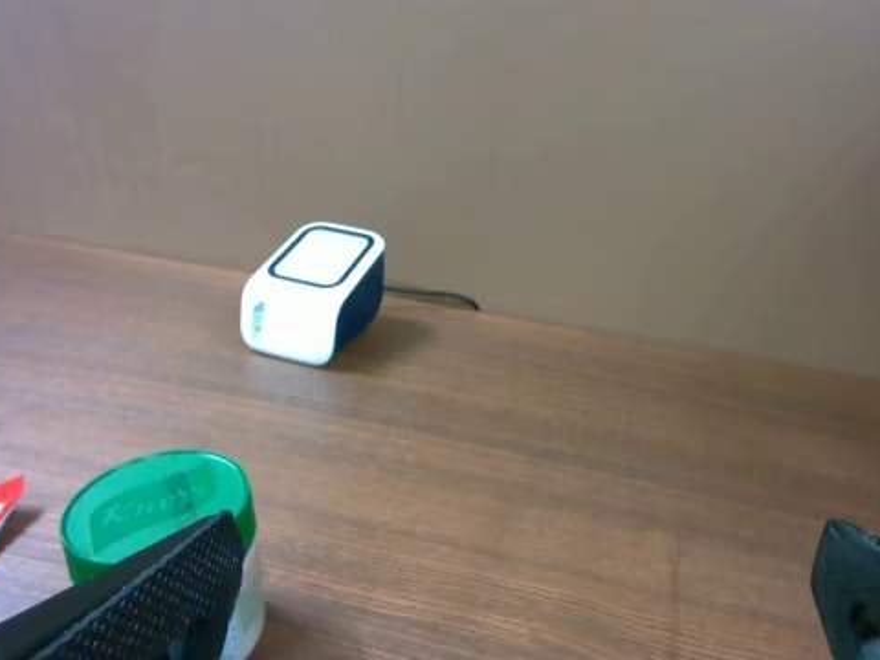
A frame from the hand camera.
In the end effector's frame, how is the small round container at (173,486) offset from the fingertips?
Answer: Go 0.143 m to the left, 0.085 m down and 0.116 m forward.
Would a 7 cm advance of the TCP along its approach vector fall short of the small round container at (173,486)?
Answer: Yes.
